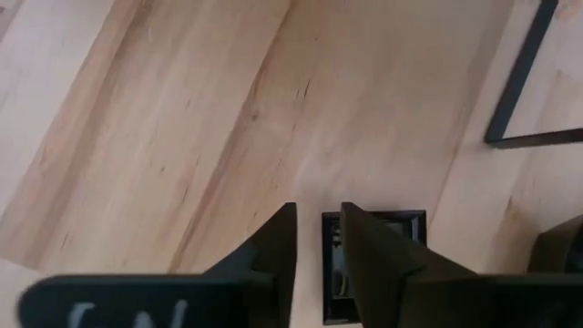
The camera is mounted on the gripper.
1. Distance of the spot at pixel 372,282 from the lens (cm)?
Around 7.6 centimeters.
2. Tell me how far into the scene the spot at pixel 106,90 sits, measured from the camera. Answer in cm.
Around 16.8 centimeters.
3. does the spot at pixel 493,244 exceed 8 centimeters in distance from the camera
Yes.
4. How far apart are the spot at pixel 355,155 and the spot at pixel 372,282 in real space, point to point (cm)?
Around 11.6 centimeters.
